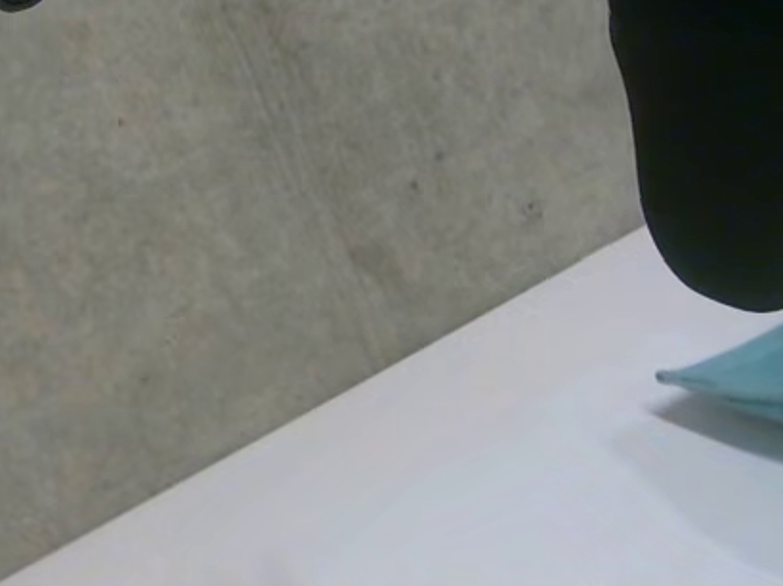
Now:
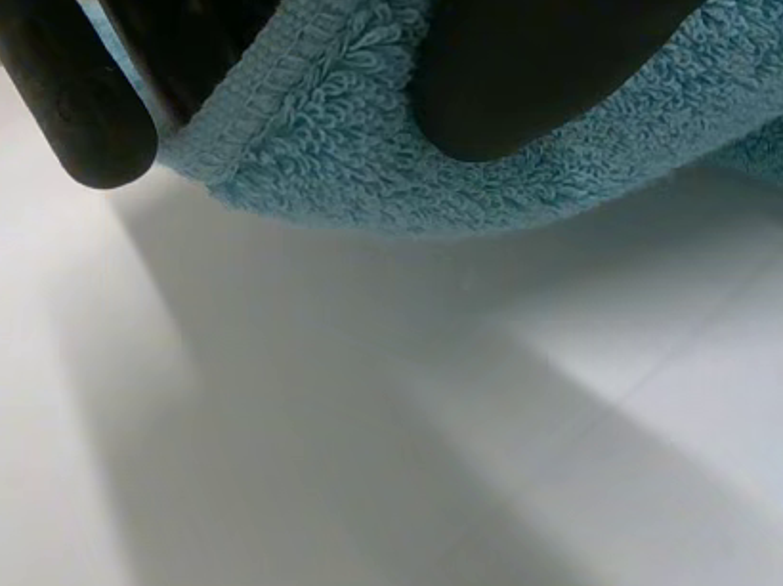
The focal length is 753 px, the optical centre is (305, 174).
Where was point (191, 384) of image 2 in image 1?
out of view
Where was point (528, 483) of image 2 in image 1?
out of view
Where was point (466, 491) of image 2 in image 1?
out of view
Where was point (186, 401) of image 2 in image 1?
out of view
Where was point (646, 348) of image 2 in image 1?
out of view
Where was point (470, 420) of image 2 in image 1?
out of view
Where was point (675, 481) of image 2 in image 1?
out of view
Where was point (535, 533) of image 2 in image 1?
out of view
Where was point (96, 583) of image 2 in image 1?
out of view
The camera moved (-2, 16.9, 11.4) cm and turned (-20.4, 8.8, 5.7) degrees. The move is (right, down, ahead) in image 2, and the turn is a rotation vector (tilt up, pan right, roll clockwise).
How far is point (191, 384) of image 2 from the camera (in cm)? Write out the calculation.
Match in image 1: out of view, so can't triangulate
Estimated depth ≈ 20.9 cm
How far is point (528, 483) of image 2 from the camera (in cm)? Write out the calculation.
Match in image 1: out of view, so can't triangulate
Estimated depth ≈ 14.7 cm
